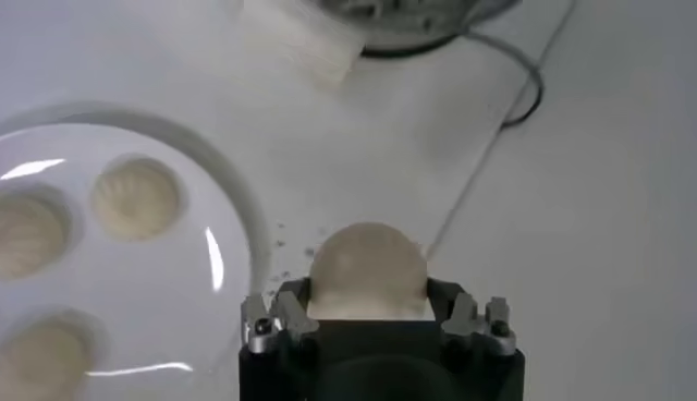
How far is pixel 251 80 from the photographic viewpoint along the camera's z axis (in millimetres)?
428

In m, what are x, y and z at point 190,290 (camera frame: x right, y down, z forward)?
(-0.209, 0.113, 0.455)

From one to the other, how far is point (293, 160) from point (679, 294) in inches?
26.22

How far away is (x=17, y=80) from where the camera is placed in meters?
0.364

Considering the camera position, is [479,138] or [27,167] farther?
[479,138]

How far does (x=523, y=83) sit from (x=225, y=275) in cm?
49.5

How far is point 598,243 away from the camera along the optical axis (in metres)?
0.515

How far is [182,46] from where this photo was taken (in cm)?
40.2

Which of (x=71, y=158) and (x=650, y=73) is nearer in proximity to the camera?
(x=71, y=158)

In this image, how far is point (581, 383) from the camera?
56.3 cm

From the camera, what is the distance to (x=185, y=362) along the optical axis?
47.4cm

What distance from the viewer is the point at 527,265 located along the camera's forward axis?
1.600 ft

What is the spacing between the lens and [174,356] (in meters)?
0.468

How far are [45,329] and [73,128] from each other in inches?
9.36

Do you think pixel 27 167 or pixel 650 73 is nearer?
pixel 27 167

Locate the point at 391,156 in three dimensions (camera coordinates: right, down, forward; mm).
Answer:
(55, -65, 506)

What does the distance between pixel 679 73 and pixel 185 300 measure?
0.705 metres

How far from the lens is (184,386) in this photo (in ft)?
1.574

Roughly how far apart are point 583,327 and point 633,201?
203mm

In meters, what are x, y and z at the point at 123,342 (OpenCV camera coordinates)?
(-0.288, 0.177, 0.445)

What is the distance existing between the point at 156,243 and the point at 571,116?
0.556 metres
